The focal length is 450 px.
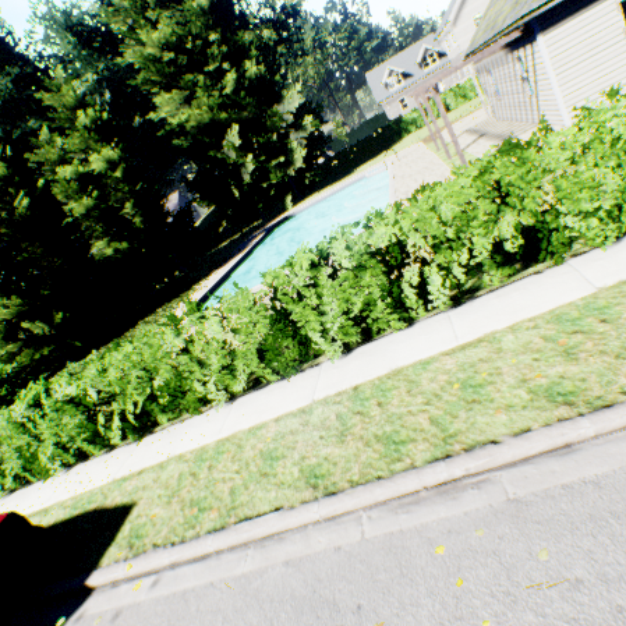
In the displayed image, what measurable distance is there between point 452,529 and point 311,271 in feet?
13.9

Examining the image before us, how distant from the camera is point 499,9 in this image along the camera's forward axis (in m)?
16.8

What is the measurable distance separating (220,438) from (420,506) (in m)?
3.87

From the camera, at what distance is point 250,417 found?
717 centimetres

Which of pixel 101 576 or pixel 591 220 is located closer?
pixel 101 576

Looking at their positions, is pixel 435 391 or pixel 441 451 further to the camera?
pixel 435 391

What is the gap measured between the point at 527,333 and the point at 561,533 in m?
2.57

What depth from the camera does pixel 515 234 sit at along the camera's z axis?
612 centimetres

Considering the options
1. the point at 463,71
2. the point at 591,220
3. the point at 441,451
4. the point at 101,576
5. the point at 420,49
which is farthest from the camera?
the point at 420,49

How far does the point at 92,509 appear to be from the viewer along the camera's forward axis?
23.7 feet

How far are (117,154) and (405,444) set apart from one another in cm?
3446

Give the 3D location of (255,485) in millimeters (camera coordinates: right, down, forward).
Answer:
(-680, 2091, 5445)

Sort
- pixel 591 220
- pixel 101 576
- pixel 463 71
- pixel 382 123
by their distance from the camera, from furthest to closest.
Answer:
1. pixel 382 123
2. pixel 463 71
3. pixel 591 220
4. pixel 101 576

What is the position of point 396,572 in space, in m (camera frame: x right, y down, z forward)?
(0.68, 2.09, 3.58)

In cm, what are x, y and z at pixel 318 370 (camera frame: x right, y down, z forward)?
(11, 94, 737)

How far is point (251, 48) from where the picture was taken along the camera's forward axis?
34854 mm

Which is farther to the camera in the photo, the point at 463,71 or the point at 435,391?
the point at 463,71

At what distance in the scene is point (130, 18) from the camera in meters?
36.0

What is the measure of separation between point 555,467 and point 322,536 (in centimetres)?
222

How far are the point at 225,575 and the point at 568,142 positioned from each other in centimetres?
642

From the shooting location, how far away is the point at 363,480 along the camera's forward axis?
4536 millimetres

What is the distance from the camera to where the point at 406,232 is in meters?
6.44

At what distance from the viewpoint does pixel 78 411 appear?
29.0 ft
